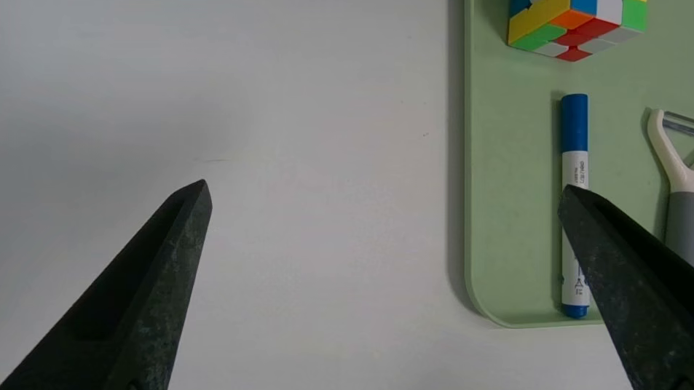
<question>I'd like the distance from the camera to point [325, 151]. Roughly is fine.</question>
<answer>About 270 millimetres.</answer>
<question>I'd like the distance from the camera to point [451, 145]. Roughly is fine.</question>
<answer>About 294 millimetres.</answer>
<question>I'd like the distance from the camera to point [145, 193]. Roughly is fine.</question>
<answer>About 240 millimetres.</answer>
